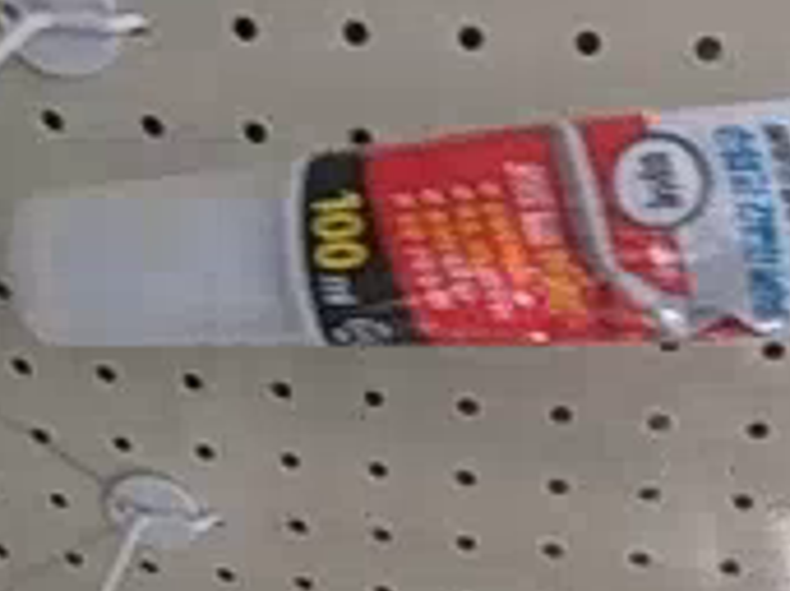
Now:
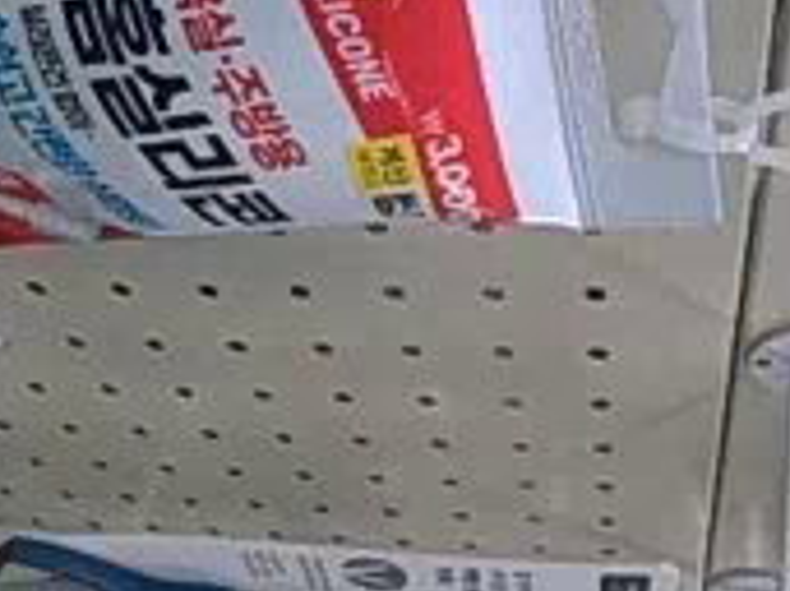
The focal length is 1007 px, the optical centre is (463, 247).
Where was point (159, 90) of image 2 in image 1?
out of view
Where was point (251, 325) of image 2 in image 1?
[491, 519]
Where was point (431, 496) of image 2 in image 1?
out of view
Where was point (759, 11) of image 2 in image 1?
out of view
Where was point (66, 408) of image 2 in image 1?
out of view
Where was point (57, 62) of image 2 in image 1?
out of view
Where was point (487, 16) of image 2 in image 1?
out of view
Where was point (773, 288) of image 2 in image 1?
out of view
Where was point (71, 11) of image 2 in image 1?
out of view
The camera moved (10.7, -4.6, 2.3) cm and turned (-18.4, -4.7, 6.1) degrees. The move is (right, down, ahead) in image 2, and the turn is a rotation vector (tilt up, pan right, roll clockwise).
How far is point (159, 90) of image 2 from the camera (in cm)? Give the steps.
Same point in image 1: out of view, so can't triangulate
Depth by eye: about 11.6 cm
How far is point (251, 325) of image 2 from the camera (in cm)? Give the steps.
Same point in image 1: (491, 519)
Lens distortion: small
Without the rotation = (491, 519) rotated by (18.4, 4.7, -6.1) degrees = (583, 182)
Shift in x = 583 - 251 = 332 px
Pixels from centre = 583 - 463 = 120 px
Depth = (focal length * move right - pixels from centre * move ahead) / shift = (1007 * 10.7 - 120 * 2.3) / 332 = (10774.9 - 276) / 332 = 10498.9 / 332 = 31.6 cm
